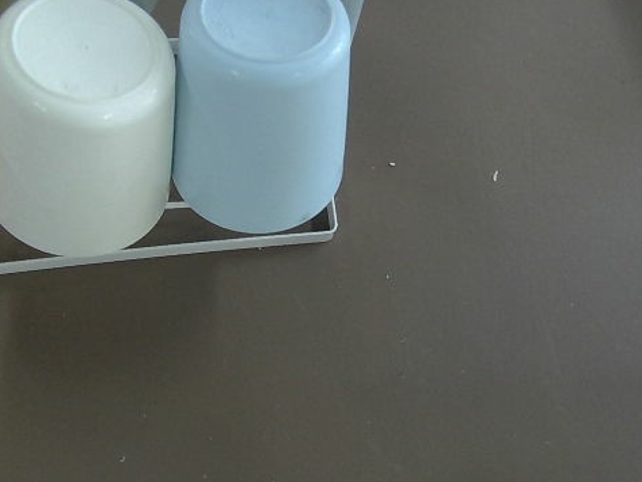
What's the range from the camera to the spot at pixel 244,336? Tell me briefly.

The range from the camera to the spot at pixel 244,336 is 33.3 cm.

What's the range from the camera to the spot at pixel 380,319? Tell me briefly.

The range from the camera to the spot at pixel 380,319 is 34.7 cm.

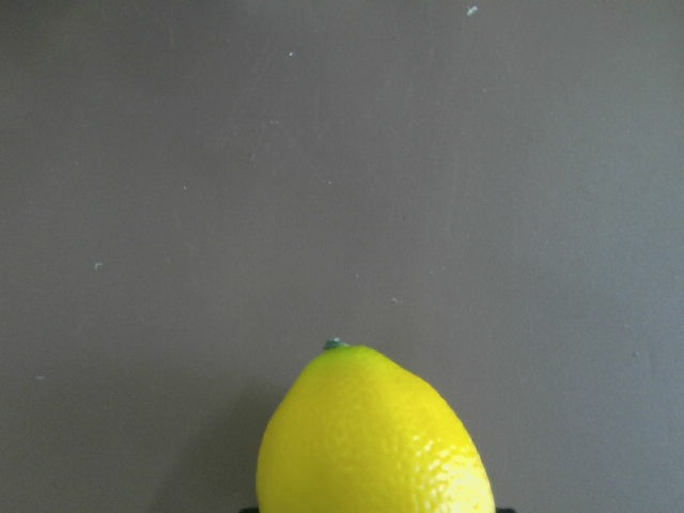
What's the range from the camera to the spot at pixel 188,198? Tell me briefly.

The range from the camera to the spot at pixel 188,198 is 19.7 cm.

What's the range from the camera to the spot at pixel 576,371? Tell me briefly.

The range from the camera to the spot at pixel 576,371 is 20.1 cm.

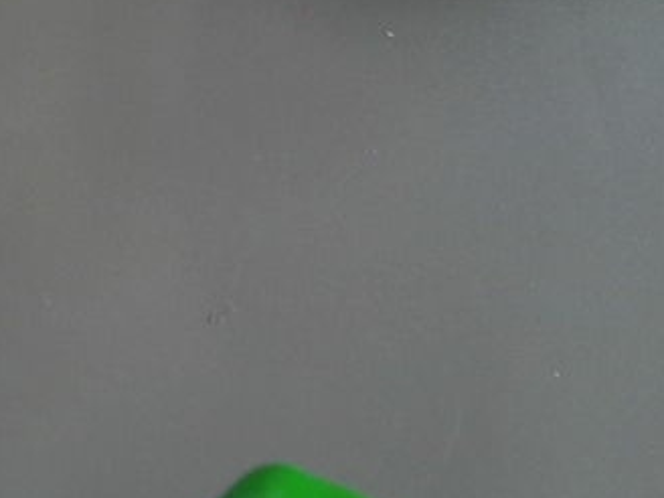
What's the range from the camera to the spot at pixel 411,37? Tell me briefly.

The range from the camera to the spot at pixel 411,37 is 28.6 cm.

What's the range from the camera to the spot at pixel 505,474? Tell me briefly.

The range from the camera to the spot at pixel 505,474 is 28.0 cm.

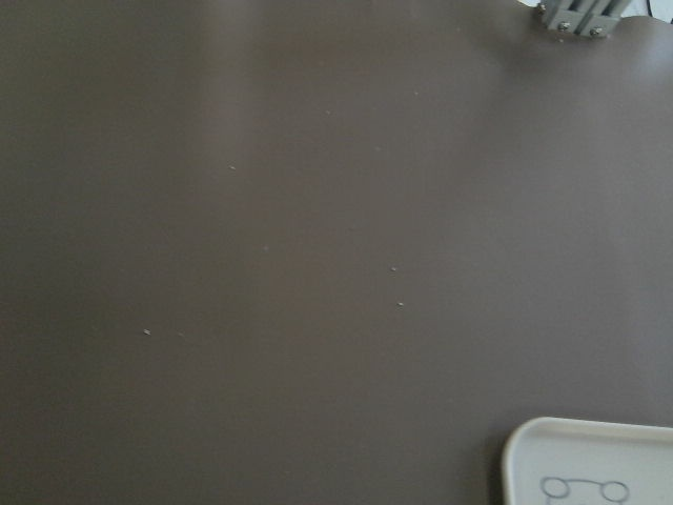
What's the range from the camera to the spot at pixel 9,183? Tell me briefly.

The range from the camera to the spot at pixel 9,183 is 34.5 cm.

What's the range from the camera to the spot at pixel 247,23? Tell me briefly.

The range from the camera to the spot at pixel 247,23 is 42.3 cm.

